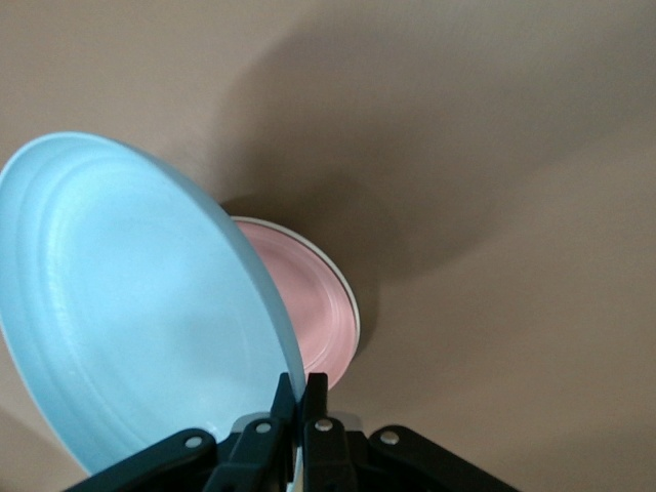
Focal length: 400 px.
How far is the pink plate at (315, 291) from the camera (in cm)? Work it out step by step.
Physical size ≈ 13.5 cm
Opposite edges: (278, 225), (346, 369)
Size in the image = sqrt((346 - 278)^2 + (369 - 225)^2) = 159 px
Distance = focal length * physical size / size in the image = 400 * 13.5 / 159 = 34.0 cm
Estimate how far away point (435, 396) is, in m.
0.375
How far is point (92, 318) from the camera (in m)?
0.205
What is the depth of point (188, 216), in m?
0.169
